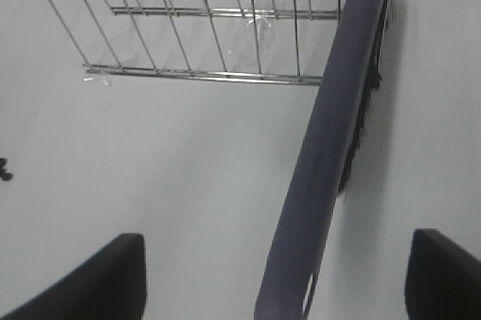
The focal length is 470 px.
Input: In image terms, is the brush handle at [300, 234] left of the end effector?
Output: no
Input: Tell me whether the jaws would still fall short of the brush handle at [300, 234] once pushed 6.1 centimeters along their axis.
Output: yes
